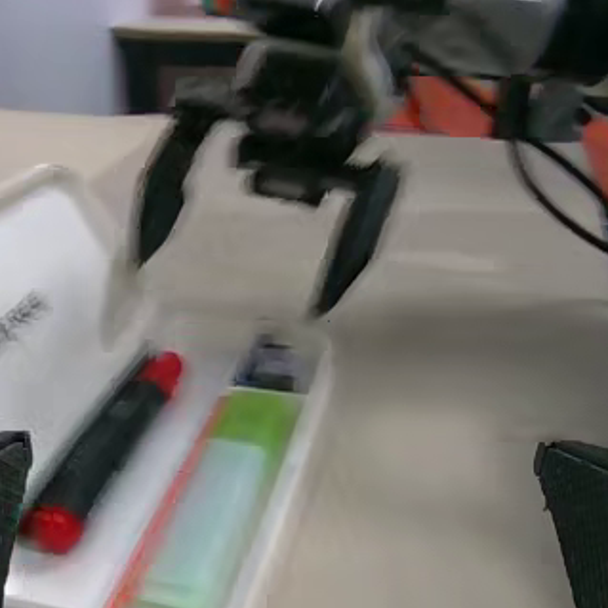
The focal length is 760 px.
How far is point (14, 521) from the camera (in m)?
0.097
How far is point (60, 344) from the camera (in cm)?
29.3
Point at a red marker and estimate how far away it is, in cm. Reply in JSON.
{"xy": [98, 454], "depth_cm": 27.4}
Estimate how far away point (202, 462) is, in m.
0.270
